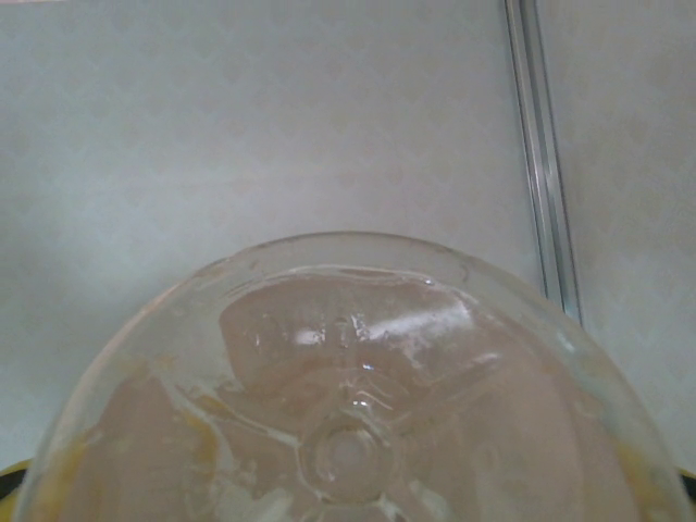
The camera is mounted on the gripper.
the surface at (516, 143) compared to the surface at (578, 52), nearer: surface at (578, 52)
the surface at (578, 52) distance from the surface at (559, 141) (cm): 10.0
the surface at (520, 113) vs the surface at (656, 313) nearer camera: surface at (656, 313)
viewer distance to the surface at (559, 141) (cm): 52.8
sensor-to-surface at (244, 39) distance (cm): 52.6
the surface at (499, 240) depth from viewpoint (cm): 54.6
